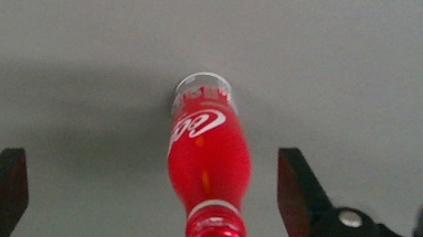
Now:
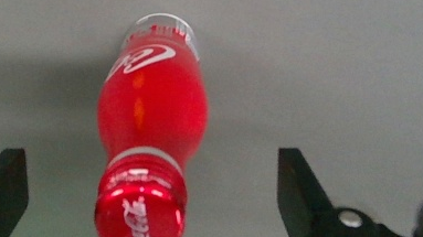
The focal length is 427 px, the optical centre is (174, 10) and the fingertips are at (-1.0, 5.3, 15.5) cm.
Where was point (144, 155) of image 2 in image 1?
[216, 206]
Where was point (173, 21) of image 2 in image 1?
[216, 81]
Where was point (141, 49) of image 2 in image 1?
[198, 114]
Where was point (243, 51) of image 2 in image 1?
[271, 102]
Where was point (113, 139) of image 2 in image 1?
[190, 193]
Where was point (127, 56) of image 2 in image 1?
[188, 120]
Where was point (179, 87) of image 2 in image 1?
[231, 149]
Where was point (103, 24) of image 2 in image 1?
[156, 80]
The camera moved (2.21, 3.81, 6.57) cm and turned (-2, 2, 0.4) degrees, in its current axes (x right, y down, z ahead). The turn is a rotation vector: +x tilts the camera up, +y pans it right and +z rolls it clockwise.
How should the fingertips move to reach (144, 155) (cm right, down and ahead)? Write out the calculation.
Match in image 1: (216, 206)
Lens distortion: small
Without the rotation = (216, 206) rotated by (2, -2, -0.4) degrees = (202, 187)
Disparity in x = 202 - 144 = 58 px
Pixels from centre = 202 - 174 = 28 px
Depth = (focal length × move right - pixels from centre × move ahead) / disparity = (427 × 2.21 - 28 × 6.57) / 58 = (943.67 - 183.96) / 58 = 759.71 / 58 = 13.1 cm
Right of the camera = (x - centre x) × depth / focal length = (144 - 174) × 13.1 / 427 = -0.9 cm
Down from the camera = (y - centre y) × depth / focal length = (155 - 10) × 13.1 / 427 = 4.4 cm
Offset = (right, down, depth) - fingertips = (-0.9, 4.4, 13.1) - (-1.0, 5.3, 15.5) = (0.1, -0.9, -2.4) cm
Is that point where the fingertips would close? maybe
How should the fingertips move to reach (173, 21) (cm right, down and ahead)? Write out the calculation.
Match in image 1: (216, 81)
Lens distortion: small
Without the rotation = (216, 81) rotated by (2, -2, -0.4) degrees = (201, 65)
Disparity in y = 65 - 21 = 44 px
Pixels from centre = 65 - 10 = 55 px
Depth = (focal length × move down - pixels from centre × move ahead) / disparity = (427 × 3.81 - 55 × 6.57) / 44 = (1626.87 - 361.35) / 44 = 1265.52 / 44 = 28.8 cm
Right of the camera = (x - centre x) × depth / focal length = (173 - 174) × 28.8 / 427 = -0.1 cm
Down from the camera = (y - centre y) × depth / focal length = (21 - 10) × 28.8 / 427 = 0.7 cm
Offset = (right, down, depth) - fingertips = (-0.1, 0.7, 28.8) - (-1.0, 5.3, 15.5) = (0.9, -4.6, 13.3) cm
Is that point where the fingertips would close? no
